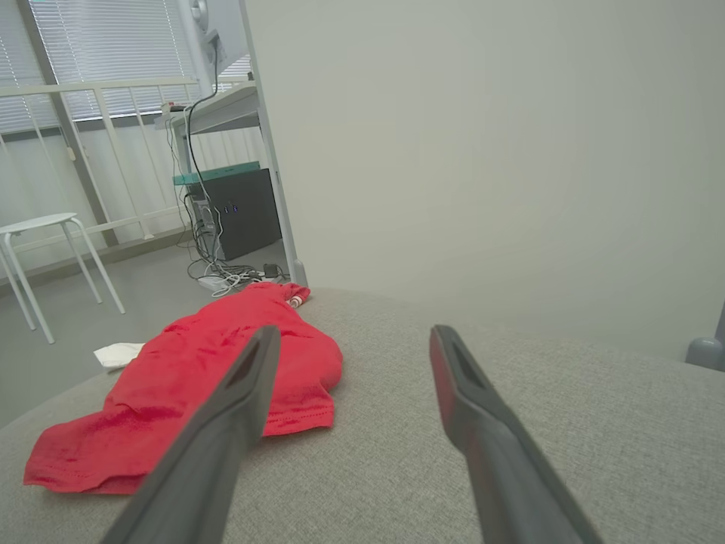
closer to viewer point column 292, row 426 vs point column 146, row 52 = Point column 292, row 426
point column 638, row 504 distance from viewpoint = 0.6 feet
nearest pick (point column 248, row 274, point column 229, row 27) = Point column 229, row 27
point column 497, row 159 range from camera = 2.1 feet
camera-to-point column 50, row 91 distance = 6.7 feet
Euclidean point column 50, row 91–point column 248, row 274 = 5.3 feet
